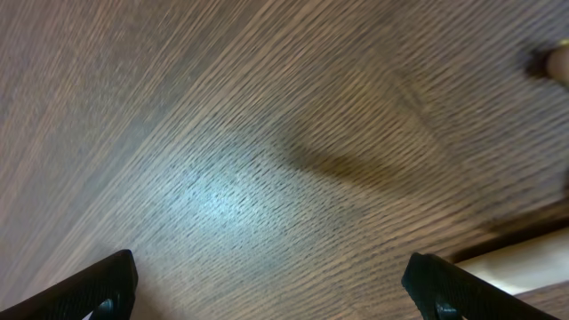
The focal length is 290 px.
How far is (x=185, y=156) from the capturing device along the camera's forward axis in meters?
0.158

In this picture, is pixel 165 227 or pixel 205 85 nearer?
pixel 205 85

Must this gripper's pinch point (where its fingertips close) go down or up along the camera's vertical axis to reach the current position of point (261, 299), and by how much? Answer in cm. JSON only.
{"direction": "down", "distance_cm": 4.3}

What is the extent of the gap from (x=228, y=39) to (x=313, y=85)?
1.83 inches

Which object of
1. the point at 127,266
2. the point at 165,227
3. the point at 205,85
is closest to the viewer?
the point at 127,266

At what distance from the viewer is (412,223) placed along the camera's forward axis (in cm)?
12.2

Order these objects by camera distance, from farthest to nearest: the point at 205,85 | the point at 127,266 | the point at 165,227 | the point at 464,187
the point at 165,227, the point at 205,85, the point at 464,187, the point at 127,266

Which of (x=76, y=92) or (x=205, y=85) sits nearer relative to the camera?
(x=205, y=85)

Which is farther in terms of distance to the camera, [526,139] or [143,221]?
[143,221]

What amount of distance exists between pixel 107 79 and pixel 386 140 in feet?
0.515

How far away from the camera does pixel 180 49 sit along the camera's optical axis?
145 millimetres

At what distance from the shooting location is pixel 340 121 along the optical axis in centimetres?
12.4

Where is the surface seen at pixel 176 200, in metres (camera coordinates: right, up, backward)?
(-0.061, -0.024, -0.167)

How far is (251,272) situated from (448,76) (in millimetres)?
133

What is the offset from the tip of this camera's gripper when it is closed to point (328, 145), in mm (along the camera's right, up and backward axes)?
(21, 41, -33)

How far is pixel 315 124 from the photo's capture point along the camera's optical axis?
12.8cm

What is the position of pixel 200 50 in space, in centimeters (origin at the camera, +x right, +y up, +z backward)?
(-4.0, 5.3, -14.1)

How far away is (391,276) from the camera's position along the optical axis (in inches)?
5.14

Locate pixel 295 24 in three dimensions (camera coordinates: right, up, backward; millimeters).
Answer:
(6, 57, -122)

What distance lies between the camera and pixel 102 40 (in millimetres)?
161

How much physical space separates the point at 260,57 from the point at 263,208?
7.3cm

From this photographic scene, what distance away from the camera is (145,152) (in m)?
0.168

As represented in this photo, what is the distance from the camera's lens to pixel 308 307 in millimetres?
150

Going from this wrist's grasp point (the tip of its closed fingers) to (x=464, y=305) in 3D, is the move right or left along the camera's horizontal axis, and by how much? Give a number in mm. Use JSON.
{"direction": "right", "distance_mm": 46}

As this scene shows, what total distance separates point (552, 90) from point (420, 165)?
0.048 m

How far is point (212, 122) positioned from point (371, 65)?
0.262 feet

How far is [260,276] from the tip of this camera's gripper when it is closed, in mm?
70
